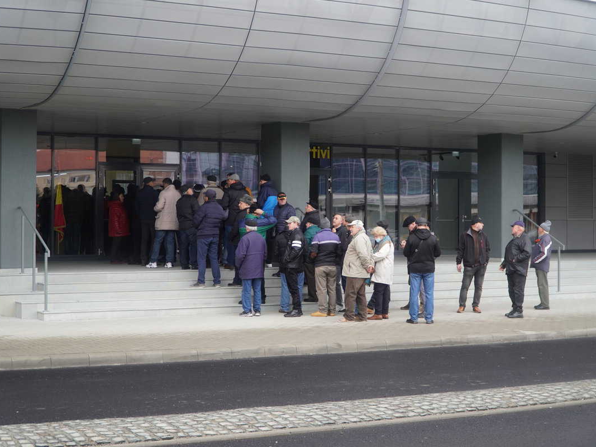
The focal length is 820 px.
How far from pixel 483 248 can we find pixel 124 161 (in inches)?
374

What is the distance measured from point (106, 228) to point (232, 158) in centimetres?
377

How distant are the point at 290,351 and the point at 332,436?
4.29m

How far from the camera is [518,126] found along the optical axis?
19109 mm

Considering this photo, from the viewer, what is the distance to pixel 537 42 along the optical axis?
15.4m

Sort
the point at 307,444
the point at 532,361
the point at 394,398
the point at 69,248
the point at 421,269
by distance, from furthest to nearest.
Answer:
the point at 69,248
the point at 421,269
the point at 532,361
the point at 394,398
the point at 307,444

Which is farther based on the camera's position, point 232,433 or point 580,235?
point 580,235

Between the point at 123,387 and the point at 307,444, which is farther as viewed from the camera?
the point at 123,387

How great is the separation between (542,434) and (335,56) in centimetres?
934

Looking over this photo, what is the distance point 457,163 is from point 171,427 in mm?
19530

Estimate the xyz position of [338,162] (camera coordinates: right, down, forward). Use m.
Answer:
(1.15, -1.71, 23.03)

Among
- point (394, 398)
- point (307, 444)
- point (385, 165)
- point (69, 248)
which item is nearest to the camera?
point (307, 444)

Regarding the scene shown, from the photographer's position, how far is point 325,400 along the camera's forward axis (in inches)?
296

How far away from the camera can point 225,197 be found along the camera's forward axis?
15.5m

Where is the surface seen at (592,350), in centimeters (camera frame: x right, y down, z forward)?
(399, 171, 1106)

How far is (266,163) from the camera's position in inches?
696

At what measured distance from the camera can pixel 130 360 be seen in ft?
32.2

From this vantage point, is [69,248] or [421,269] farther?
[69,248]

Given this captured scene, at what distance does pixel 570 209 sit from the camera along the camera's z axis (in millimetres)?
26504

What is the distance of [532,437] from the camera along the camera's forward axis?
20.3 ft

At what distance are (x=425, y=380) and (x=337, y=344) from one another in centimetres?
238

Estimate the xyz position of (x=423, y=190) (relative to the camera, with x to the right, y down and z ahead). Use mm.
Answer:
(3751, -992, 24395)

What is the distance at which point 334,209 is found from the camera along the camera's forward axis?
22903mm
